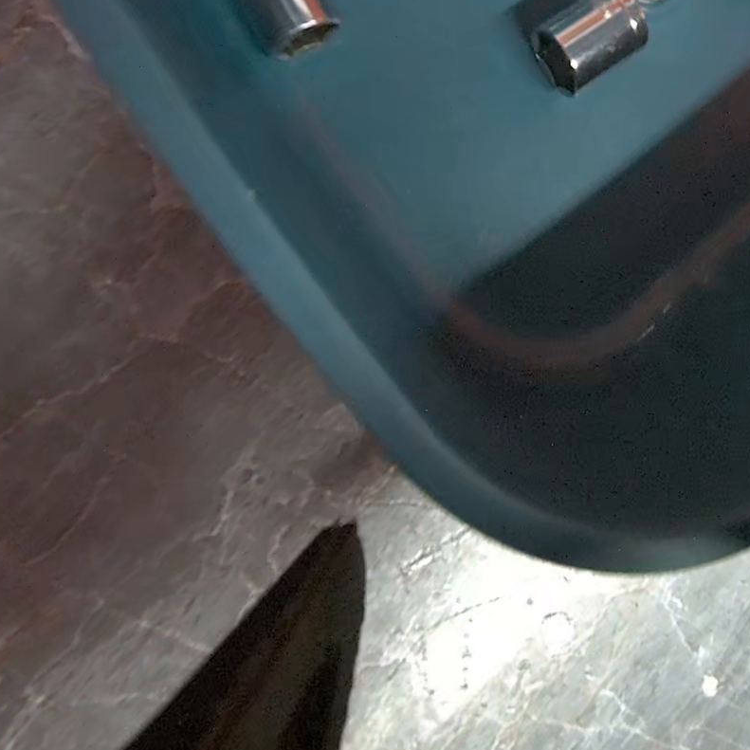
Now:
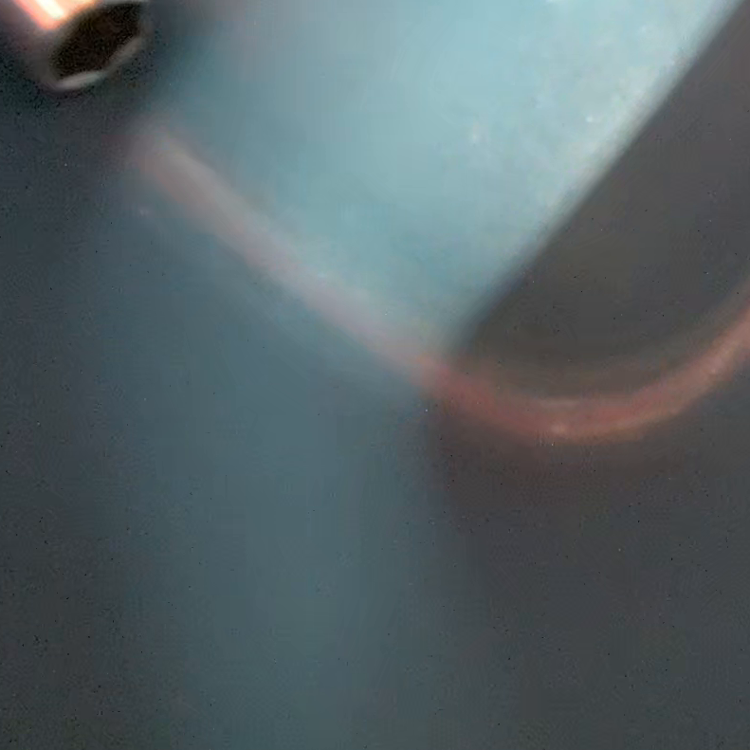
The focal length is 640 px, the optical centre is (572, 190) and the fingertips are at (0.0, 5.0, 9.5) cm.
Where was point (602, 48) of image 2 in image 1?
[585, 143]
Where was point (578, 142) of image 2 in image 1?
[559, 191]
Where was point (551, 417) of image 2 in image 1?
[509, 352]
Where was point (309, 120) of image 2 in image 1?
[404, 127]
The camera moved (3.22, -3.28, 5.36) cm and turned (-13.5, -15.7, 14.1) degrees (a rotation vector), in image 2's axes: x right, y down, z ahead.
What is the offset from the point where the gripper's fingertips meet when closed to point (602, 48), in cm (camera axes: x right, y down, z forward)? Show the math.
Match in image 1: (585, 143)
Lens distortion: small
Without the rotation = (585, 143) rotated by (13.5, 15.7, -14.1) degrees = (737, -44)
Shift in x = 737 − 602 = 135 px
Pixels from centre = 737 − 572 = 165 px
Depth = (focal length × move right − pixels from centre × move ahead) ÷ shift = (640 × 3.22 − 165 × 5.36) ÷ 135 = (2060.8 − 884.4) ÷ 135 = 1176.4 ÷ 135 = 8.7 cm
Right of the camera = (x − centre x) × depth ÷ focal length = (602 − 572) × 8.7 ÷ 640 = 0.4 cm
Down from the camera = (y − centre y) × depth ÷ focal length = (48 − 190) × 8.7 ÷ 640 = -1.9 cm
Offset = (right, down, depth) − fingertips = (0.4, -1.9, 8.7) − (0.0, 5.0, 9.5) = (0.4, -6.9, -0.8) cm
Between the fingers? no
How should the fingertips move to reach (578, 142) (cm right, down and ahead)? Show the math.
Match in image 1: (559, 191)
Lens distortion: small
Without the rotation = (559, 191) rotated by (13.5, 15.7, -14.1) degrees = (720, 16)
Shift in x = 720 − 578 = 142 px
Pixels from centre = 720 − 572 = 148 px
Depth = (focal length × move right − pixels from centre × move ahead) ÷ shift = (640 × 3.22 − 148 × 5.36) ÷ 142 = (2060.8 − 793.28) ÷ 142 = 1267.52 ÷ 142 = 8.9 cm
Right of the camera = (x − centre x) × depth ÷ focal length = (578 − 572) × 8.9 ÷ 640 = 0.1 cm
Down from the camera = (y − centre y) × depth ÷ focal length = (142 − 190) × 8.9 ÷ 640 = -0.7 cm
Offset = (right, down, depth) − fingertips = (0.1, -0.7, 8.9) − (0.0, 5.0, 9.5) = (0.1, -5.7, -0.6) cm
Between the fingers? no
